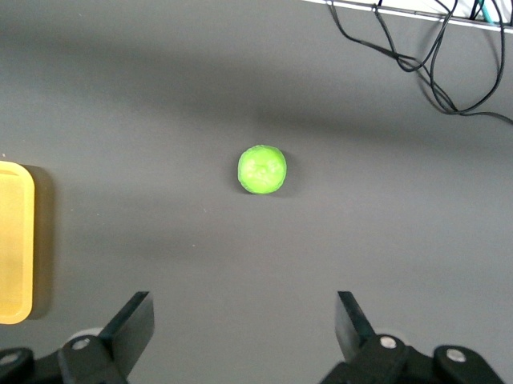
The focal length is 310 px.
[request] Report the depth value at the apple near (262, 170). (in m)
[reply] 0.430 meters.
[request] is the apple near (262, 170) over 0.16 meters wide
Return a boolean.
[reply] False
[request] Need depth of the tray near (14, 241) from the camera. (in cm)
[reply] 50.8 centimeters.
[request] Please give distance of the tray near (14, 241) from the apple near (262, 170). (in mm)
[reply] 432 millimeters.
